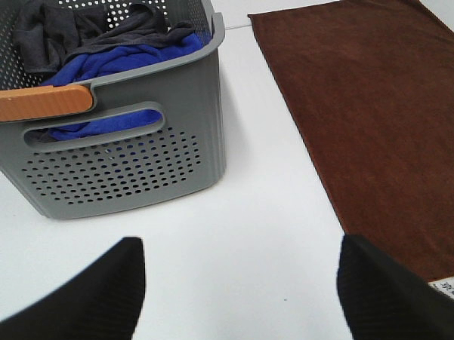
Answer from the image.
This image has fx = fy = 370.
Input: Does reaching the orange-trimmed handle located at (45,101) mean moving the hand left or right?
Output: Left.
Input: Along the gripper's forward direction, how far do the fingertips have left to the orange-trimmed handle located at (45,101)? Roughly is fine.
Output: 0.19m.
